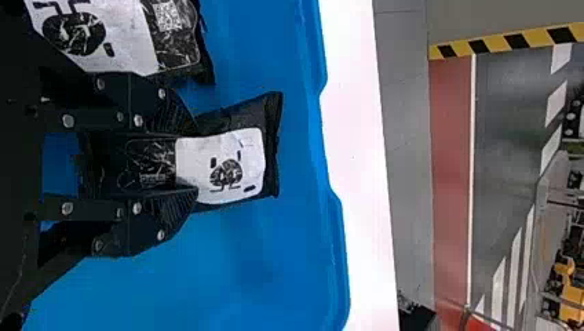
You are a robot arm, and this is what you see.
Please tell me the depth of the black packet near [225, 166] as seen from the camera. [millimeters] Estimated at 197 mm.
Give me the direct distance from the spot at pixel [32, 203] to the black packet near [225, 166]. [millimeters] Around 111 mm, point to point.
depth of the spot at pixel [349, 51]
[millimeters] Maybe 336 mm.
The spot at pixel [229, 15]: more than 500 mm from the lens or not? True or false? false
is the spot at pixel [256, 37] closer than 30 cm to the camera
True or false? true
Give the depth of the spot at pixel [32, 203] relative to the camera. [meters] Roughly 0.093 m from the viewpoint.
